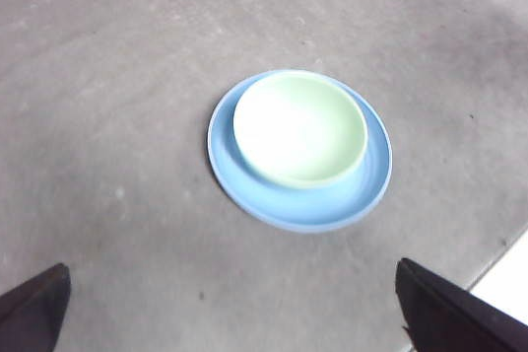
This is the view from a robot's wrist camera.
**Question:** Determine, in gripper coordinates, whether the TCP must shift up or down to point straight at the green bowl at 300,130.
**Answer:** Down

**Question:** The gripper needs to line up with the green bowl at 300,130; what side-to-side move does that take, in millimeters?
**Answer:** Right by 75mm

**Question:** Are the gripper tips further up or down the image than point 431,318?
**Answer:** Up

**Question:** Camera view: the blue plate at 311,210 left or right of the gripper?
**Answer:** Right

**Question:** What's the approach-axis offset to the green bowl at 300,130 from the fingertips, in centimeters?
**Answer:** 39.0cm

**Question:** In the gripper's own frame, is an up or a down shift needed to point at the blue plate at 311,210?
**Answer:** Down

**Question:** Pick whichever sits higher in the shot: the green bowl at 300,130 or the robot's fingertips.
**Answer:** The green bowl at 300,130

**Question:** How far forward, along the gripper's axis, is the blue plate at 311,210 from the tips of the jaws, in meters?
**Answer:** 0.312m

